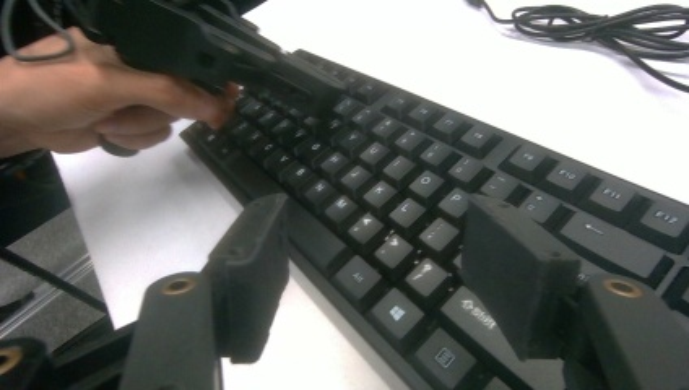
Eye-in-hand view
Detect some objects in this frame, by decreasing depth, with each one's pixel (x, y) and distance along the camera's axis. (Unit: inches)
1. black coiled cable: [654, 31], 8.5 in
2. black keyboard: [382, 186], 7.3 in

